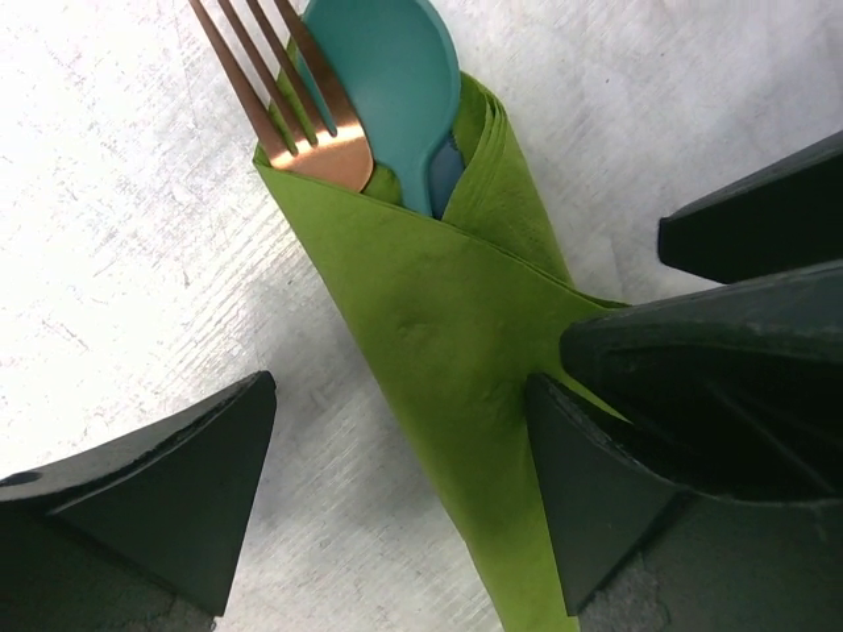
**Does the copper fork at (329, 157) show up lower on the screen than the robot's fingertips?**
No.

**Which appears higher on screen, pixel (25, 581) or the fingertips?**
The fingertips.

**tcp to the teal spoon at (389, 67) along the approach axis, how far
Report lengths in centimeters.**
Roughly 4.6 cm.

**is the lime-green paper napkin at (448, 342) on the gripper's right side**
Yes.

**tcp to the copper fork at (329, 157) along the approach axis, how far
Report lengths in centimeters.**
Roughly 3.6 cm.

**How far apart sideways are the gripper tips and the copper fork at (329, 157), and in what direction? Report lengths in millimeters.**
19 mm left.

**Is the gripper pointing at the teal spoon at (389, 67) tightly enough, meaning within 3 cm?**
No.

